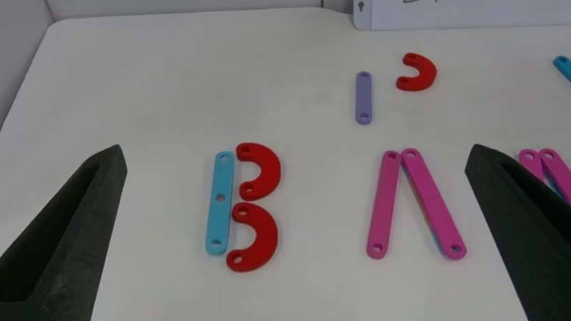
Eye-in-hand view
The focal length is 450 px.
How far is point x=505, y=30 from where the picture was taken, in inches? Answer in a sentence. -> From where the picture was taken, point x=505, y=30 is about 24.1 in away.
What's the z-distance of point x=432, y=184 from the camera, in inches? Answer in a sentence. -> Along the camera's viewing axis, point x=432, y=184 is 17.3 in out.
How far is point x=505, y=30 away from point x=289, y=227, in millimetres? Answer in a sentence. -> The Euclidean distance from point x=505, y=30 to point x=289, y=227 measures 421 mm.
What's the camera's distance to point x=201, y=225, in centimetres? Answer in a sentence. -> The estimated depth of point x=201, y=225 from the camera is 42.1 cm.
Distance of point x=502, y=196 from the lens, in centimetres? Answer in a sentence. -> The range from the camera to point x=502, y=196 is 10.6 cm.
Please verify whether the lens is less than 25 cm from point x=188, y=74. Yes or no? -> No.
